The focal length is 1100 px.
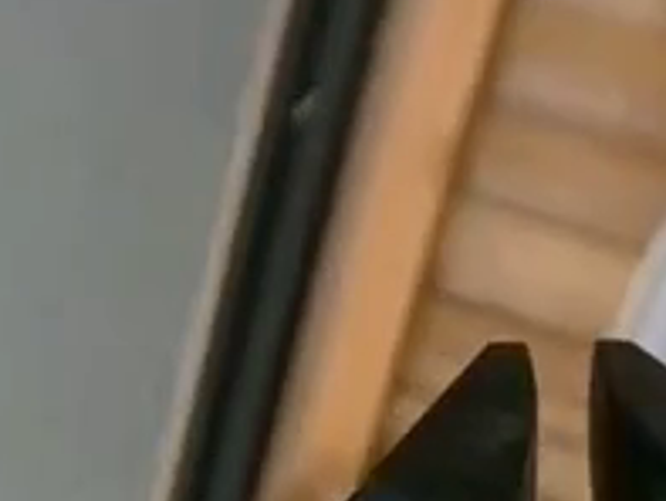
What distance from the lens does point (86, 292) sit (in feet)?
4.31

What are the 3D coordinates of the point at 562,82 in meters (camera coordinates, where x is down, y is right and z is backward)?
(-0.040, 0.055, -0.256)

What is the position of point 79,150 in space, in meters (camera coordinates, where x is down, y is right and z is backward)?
(-0.114, -0.281, -1.279)

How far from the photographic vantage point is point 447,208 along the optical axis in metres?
0.27

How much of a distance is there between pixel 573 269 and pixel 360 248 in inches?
2.09

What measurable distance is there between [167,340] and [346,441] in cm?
102.9

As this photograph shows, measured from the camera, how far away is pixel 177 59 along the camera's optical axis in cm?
121.5

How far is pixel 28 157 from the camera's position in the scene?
1304 millimetres

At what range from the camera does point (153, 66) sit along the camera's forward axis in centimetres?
122.7

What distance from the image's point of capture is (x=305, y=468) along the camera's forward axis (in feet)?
0.93

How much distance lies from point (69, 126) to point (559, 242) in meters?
1.08

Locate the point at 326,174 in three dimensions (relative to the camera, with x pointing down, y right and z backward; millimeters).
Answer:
(-19, -1, -273)

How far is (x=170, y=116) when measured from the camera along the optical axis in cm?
123.2

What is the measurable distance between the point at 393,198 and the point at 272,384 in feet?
0.20

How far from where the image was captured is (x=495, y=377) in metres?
0.10

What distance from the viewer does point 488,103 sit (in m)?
0.26

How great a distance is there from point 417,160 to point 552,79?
3.8cm

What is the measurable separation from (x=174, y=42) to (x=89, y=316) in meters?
0.34
